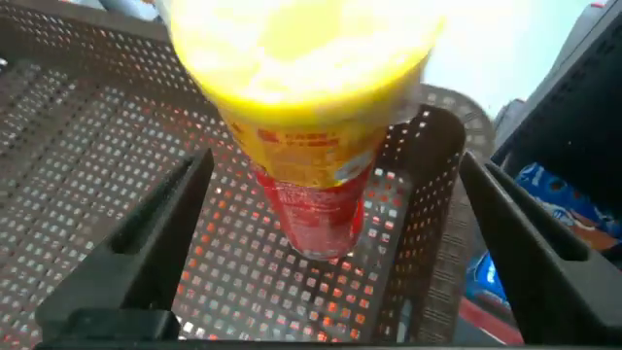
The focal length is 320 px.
- Estimate depth: the red chip can seen at 313,185. In centimeters, please. No need to be exact.
- From the lens, the red chip can seen at 313,185 is about 10 cm away.
- Give me the depth of pixel 28,305. In centimeters, please. No need to be exact.
- The depth of pixel 28,305 is 27 cm.
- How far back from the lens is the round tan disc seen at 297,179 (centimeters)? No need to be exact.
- This image doesn't seem to have a round tan disc in it.
